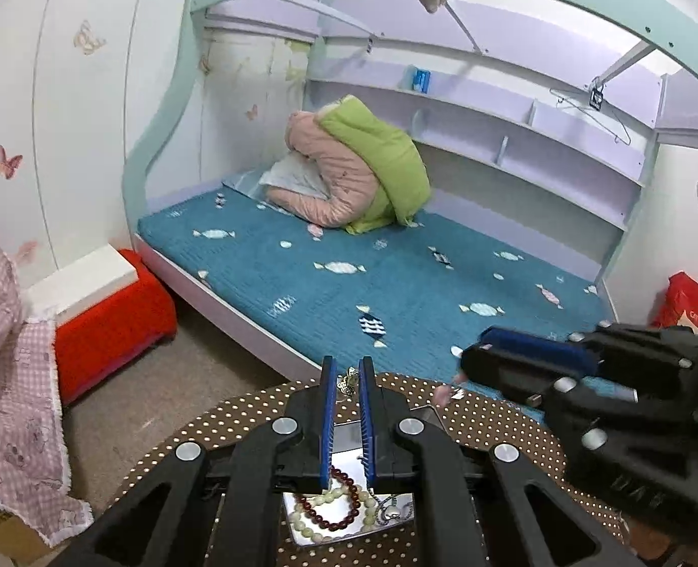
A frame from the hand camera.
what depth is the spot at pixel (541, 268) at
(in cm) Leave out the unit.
132.2
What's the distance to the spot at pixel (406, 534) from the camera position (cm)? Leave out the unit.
20.6
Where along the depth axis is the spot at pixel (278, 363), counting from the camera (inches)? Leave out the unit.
32.9
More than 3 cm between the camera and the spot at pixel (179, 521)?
Yes
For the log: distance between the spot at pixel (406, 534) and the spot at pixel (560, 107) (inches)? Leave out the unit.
64.3
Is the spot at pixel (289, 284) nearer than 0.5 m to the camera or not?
No
